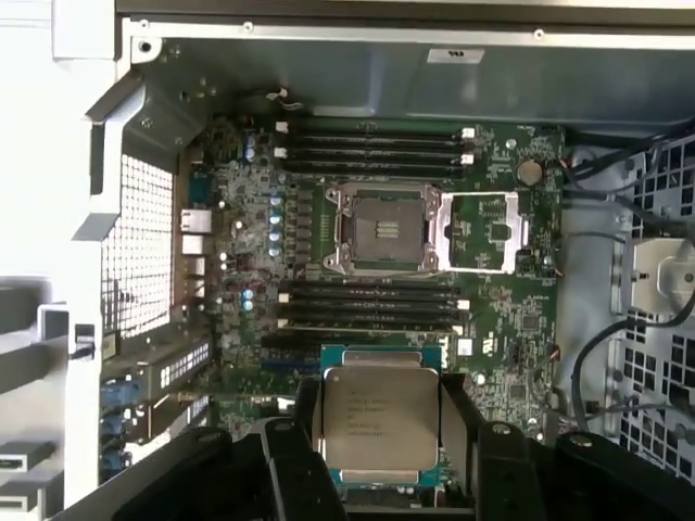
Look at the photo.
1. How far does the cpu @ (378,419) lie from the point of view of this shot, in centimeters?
15.8 centimeters.
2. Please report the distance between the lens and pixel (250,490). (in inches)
4.1 inches.
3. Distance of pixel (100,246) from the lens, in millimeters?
208 millimeters.
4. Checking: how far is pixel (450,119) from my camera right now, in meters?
0.348 meters.
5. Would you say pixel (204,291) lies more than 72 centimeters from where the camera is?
No.
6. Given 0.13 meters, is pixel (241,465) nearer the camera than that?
Yes.
